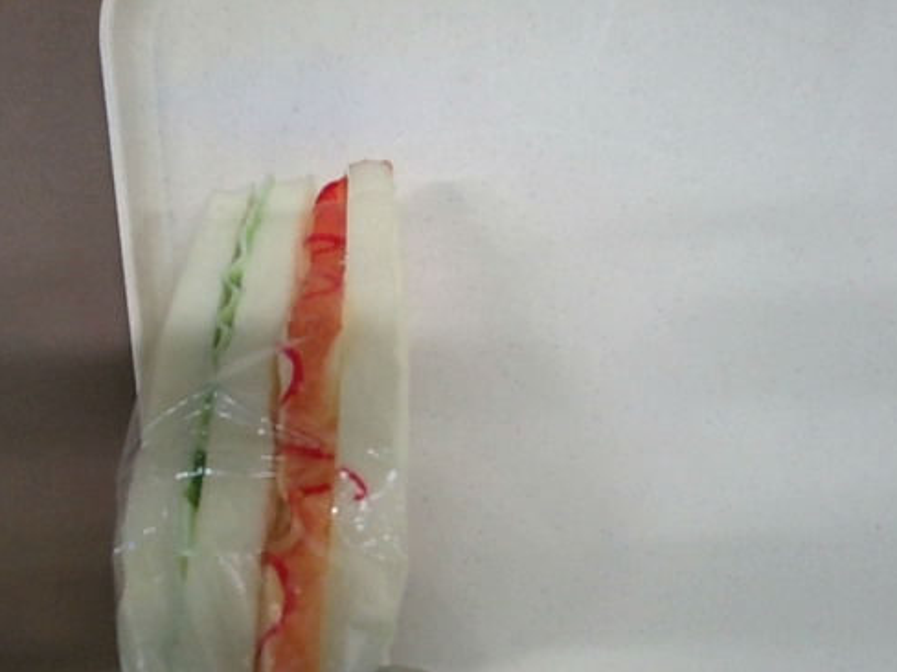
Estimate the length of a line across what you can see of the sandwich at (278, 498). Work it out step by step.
Actual span ≈ 5.2 cm
Opposite edges: (127, 498), (405, 498)
Span in pixels = 405 − 127 = 278 px
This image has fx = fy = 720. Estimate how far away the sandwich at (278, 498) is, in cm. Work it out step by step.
Depth = focal length × actual span / span in pixels = 720 × 5.2 / 278 = 13.5 cm
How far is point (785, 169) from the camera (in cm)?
19.1
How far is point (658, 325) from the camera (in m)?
0.202
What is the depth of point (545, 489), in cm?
21.5
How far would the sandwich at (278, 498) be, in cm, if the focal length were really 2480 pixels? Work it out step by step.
Depth = focal length × actual span / span in pixels = 2480 × 5.2 / 278 = 46.4 cm
